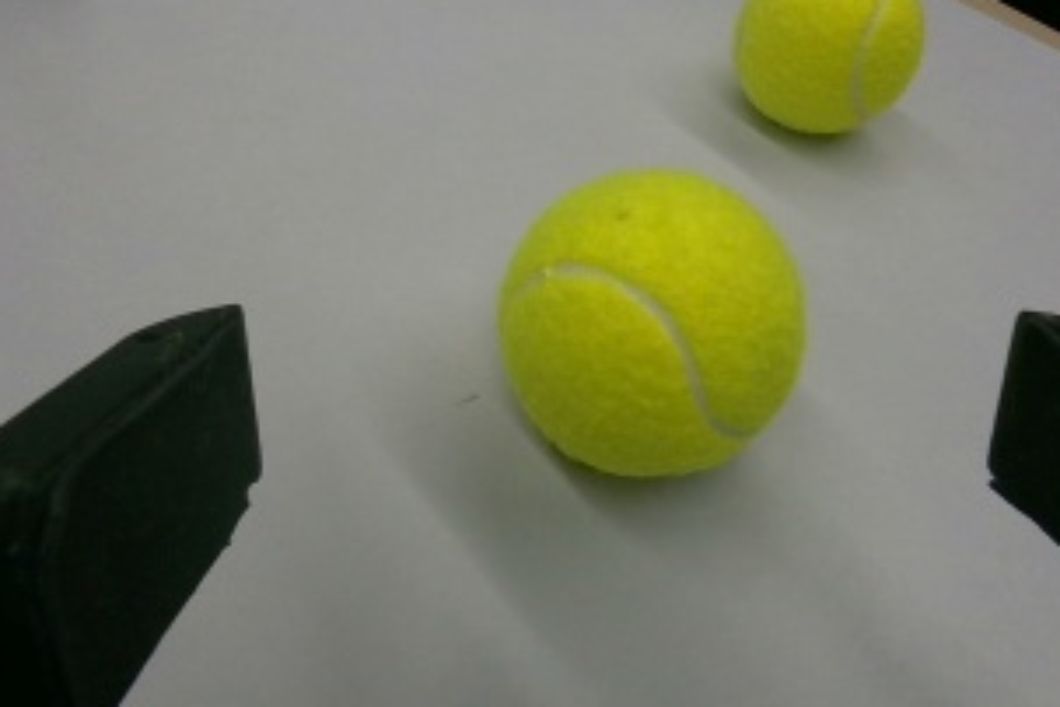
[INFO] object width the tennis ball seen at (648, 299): 62 millimetres.
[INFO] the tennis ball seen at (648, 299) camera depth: 138 millimetres.
